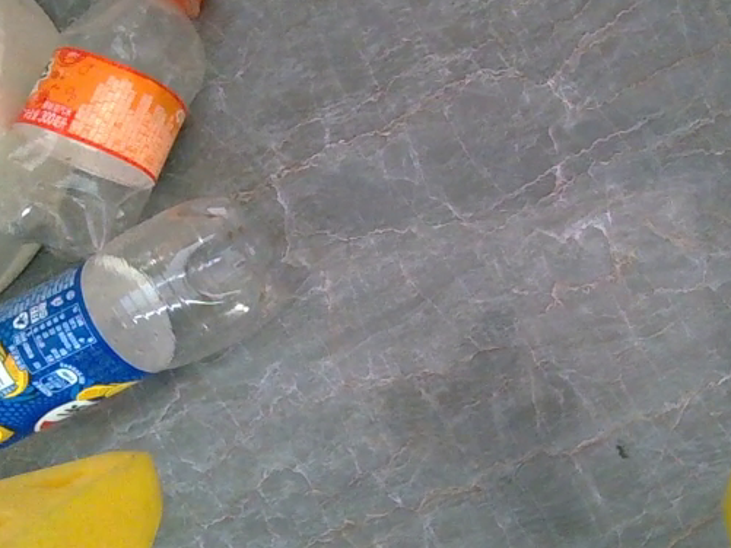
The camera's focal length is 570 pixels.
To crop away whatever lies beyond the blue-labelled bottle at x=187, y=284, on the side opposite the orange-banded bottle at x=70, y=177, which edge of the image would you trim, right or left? Right
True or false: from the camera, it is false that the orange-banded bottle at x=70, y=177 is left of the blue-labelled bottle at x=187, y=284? False
